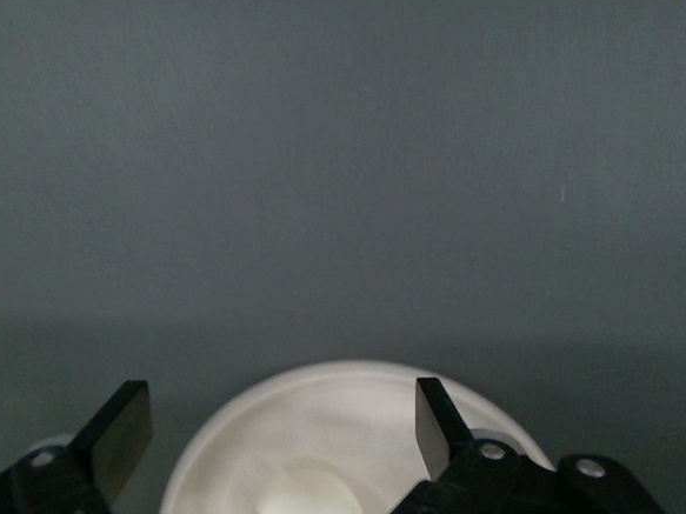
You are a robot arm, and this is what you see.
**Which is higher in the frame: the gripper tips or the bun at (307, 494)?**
the gripper tips

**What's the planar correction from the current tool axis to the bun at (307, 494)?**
right 0.007 meters, down 0.078 meters

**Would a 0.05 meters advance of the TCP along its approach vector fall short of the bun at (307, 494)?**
yep

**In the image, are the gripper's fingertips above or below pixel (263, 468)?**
above

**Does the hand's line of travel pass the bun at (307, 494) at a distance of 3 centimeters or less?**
nope

